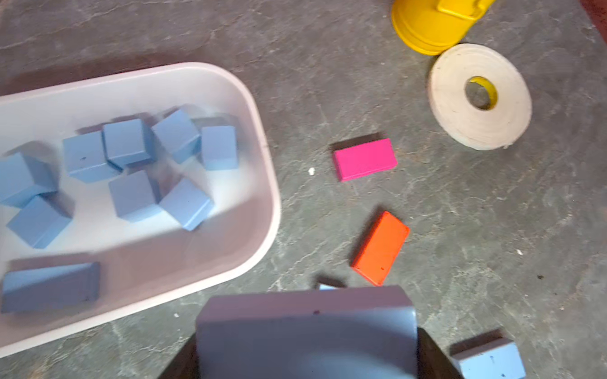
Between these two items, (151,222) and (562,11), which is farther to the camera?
(562,11)

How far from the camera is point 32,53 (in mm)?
295

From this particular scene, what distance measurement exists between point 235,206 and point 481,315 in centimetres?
25.9

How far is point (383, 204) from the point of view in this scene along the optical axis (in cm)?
31.2

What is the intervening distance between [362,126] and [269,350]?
27.6 cm

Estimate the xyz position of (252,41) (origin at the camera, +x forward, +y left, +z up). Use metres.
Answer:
(0.329, 0.056, 0.153)

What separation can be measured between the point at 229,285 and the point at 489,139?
0.31 meters

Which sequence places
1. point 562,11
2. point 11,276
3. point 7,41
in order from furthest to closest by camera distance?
point 562,11
point 7,41
point 11,276

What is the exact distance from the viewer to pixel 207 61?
0.32 m

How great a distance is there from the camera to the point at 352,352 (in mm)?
82

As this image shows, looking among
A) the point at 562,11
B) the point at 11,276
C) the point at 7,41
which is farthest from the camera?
the point at 562,11

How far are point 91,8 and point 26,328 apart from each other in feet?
0.93

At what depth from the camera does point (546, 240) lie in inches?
12.93

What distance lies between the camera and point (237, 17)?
0.33 m

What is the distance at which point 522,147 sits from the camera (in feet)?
1.15

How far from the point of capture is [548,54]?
38.2cm

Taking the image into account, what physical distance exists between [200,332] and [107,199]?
0.801 feet

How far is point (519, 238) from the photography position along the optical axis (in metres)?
0.33

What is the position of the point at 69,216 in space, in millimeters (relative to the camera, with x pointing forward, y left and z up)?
(268, 202, -21)

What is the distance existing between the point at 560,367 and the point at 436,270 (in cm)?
14.7

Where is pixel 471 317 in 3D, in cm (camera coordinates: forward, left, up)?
(30.1, -16.4, -11.6)

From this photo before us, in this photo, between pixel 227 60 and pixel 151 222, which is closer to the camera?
pixel 151 222

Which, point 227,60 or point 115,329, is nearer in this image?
point 115,329
